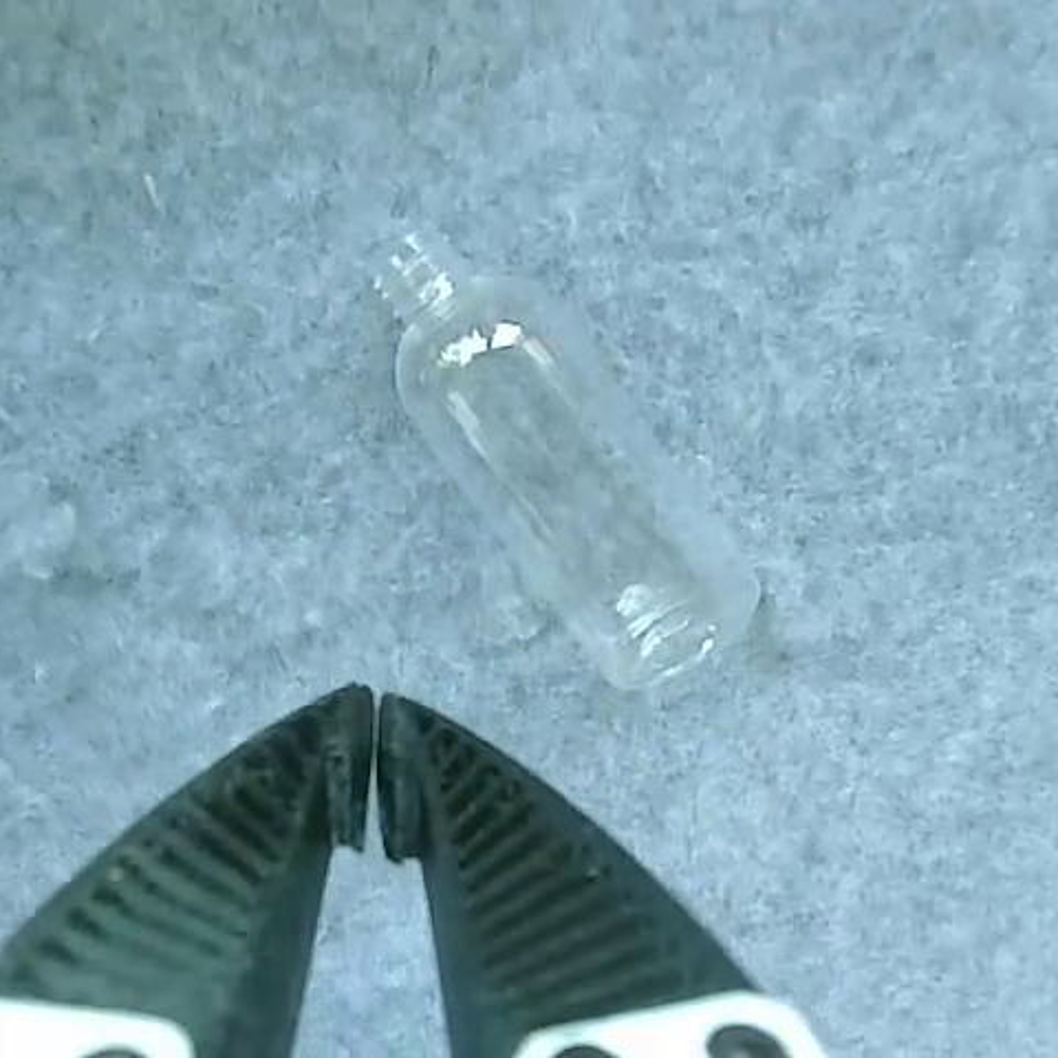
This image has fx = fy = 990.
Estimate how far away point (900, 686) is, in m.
0.25
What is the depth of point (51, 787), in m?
0.27
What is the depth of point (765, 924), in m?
0.27
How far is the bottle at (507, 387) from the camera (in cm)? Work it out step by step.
Real size ≈ 12.8 cm
Endpoints: (403, 237), (698, 663)
Size in pixels = sqrt((698 - 403)^2 + (663 - 237)^2) = 518 px
Depth = focal length * real size / size in pixels = 990 * 12.8 / 518 = 24.5 cm
